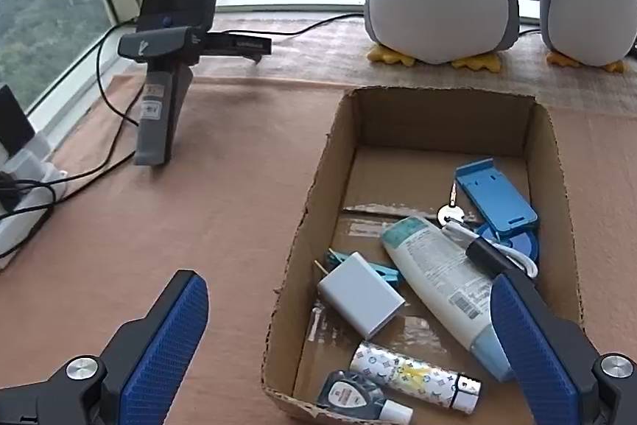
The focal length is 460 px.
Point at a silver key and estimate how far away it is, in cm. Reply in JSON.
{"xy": [451, 212], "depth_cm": 33.7}
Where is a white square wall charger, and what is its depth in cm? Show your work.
Location: (360, 293)
Opposite edges: (334, 268), (387, 322)
Size in pixels = √((387 − 334)² + (322 − 268)²) = 76 px
Actual size ≈ 4.8 cm
Distance from the camera = focal length × actual size / size in pixels = 460 × 4.8 / 76 = 29.1 cm
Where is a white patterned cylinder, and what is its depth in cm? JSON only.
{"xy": [415, 374], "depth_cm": 24.5}
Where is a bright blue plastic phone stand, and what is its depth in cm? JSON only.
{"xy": [495, 197], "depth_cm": 33.3}
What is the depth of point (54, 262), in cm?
35.2
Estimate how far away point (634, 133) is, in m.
0.408
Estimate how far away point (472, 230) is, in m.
0.322
